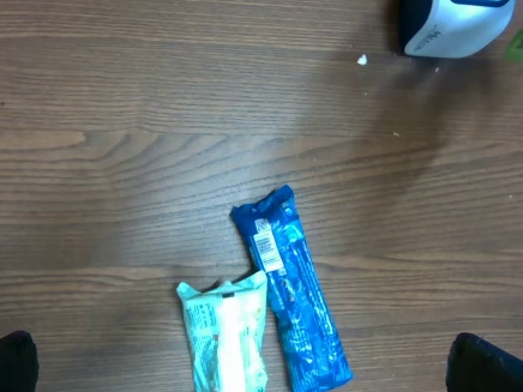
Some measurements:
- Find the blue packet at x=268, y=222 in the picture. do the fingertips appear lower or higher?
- lower
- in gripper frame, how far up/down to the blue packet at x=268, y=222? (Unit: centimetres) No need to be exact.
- 9cm down
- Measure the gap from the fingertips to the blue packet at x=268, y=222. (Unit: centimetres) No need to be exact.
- 26cm
